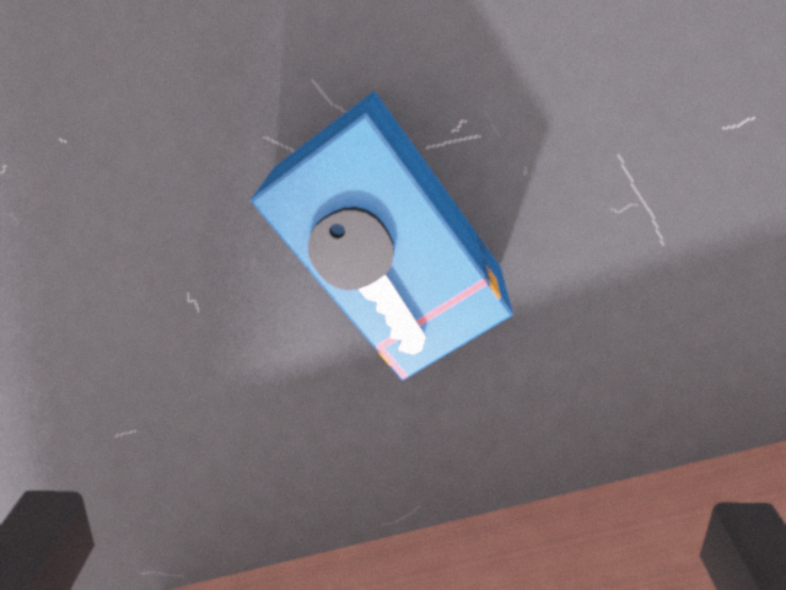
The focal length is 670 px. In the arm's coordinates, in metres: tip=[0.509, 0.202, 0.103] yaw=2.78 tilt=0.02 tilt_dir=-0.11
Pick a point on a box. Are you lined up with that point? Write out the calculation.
Box: at (416, 224)
Spot straight below the gripper: (406, 294)
Error right in the image ≈ 0.002 m
Error up in the image ≈ 0.019 m
Image right, in the arm's axes = (cos(yaw), sin(yaw)) = (cos(2.78), sin(2.78)) = (-0.935, 0.354)
Image up, in the arm's axes = (-sin(yaw), cos(yaw)) = (-0.354, -0.935)
Move = error right × image right + error up × image up = 0.002 × (-0.935, 0.354) + 0.019 × (-0.354, -0.935) = (-0.009, -0.017) m
Goal = tip + move = (0.509, 0.202) + (-0.009, -0.017) = (0.500, 0.185) m
Distance to move = √((-0.009)² + (-0.017)²) = 0.019 m
Lined up (within 0.02 m)? 0.019 < 0.02, so yes
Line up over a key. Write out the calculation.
Key: at (364, 267)
Spot straight below the gripper: (406, 294)
Error right in the image ≈ -0.010 m
Error up in the image ≈ 0.008 m
Image right, in the arm's axes = (cos(yaw), sin(yaw)) = (cos(2.78), sin(2.78)) = (-0.935, 0.354)
Image up, in the arm's axes = (-sin(yaw), cos(yaw)) = (-0.354, -0.935)
Move = error right × image right + error up × image up = -0.010 × (-0.935, 0.354) + 0.008 × (-0.354, -0.935) = (0.007, -0.011) m
Goal = tip + move = (0.509, 0.202) + (0.007, -0.011) = (0.516, 0.191) m
Distance to move = √(0.007² + (-0.011)²) = 0.013 m
Lined up before moving (within 0.02 m)? 0.013 < 0.02, so yes
